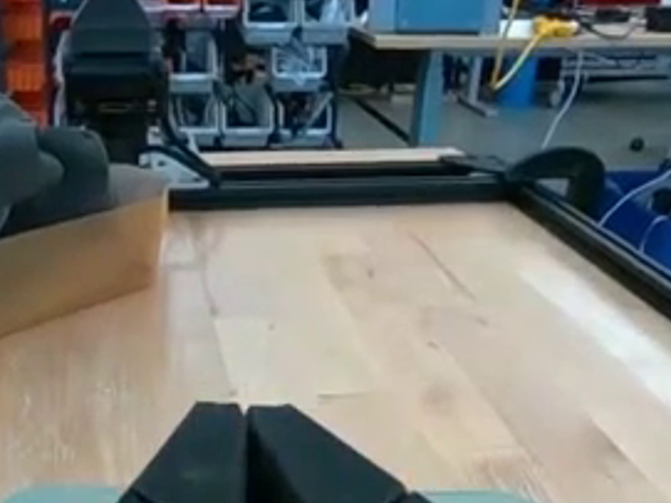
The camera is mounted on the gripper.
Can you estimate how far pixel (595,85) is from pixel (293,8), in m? 3.02 meters
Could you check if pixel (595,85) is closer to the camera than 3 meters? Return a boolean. false
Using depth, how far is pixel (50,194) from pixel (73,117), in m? 0.21 meters
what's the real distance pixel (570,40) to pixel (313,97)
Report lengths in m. 0.70 meters
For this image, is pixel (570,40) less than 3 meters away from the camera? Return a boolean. true
